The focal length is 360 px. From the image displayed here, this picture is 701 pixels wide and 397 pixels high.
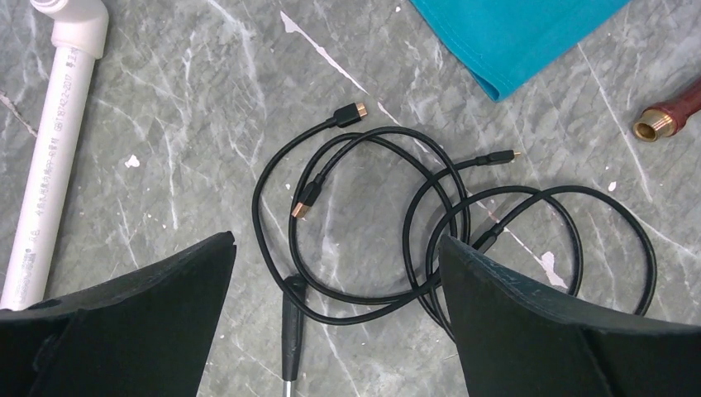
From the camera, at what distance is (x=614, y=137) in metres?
0.285

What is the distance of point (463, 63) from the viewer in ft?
0.941

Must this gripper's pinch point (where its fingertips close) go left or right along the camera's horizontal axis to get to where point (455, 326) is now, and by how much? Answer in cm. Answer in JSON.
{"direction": "right", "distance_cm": 4.3}

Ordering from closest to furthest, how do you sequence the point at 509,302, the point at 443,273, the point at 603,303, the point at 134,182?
the point at 509,302
the point at 443,273
the point at 603,303
the point at 134,182

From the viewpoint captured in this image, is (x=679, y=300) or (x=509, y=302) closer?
(x=509, y=302)

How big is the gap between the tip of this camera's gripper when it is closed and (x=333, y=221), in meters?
0.144

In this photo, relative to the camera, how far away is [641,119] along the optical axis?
0.885 feet

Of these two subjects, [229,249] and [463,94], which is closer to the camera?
[229,249]

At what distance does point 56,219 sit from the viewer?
29.3 centimetres

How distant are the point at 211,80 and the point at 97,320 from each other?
0.890ft

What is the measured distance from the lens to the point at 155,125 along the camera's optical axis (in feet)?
0.994

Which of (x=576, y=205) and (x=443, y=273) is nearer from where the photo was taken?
(x=443, y=273)

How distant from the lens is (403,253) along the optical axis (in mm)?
280

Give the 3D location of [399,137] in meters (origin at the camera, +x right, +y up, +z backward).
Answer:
(0.041, 0.052, -0.293)

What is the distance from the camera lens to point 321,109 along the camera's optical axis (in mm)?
295

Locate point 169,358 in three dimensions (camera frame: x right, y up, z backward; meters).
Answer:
(-0.050, -0.043, -0.097)

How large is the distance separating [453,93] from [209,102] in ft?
0.668

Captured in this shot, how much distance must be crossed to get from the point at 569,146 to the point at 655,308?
0.146 meters

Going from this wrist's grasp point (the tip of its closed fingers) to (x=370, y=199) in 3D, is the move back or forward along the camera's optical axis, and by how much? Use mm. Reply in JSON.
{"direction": "forward", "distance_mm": 143}

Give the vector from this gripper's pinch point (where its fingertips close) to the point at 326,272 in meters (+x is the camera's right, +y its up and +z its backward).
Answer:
(-0.012, -0.041, -0.144)

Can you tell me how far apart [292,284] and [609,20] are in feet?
1.100

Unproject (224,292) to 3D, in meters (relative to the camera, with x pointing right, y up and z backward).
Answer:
(-0.050, -0.037, -0.142)

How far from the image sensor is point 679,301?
0.921ft

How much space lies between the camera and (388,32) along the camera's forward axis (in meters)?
0.295

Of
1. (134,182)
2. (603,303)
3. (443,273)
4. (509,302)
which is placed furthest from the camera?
(134,182)

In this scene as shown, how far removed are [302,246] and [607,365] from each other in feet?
0.833

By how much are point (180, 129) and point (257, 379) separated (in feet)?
0.720
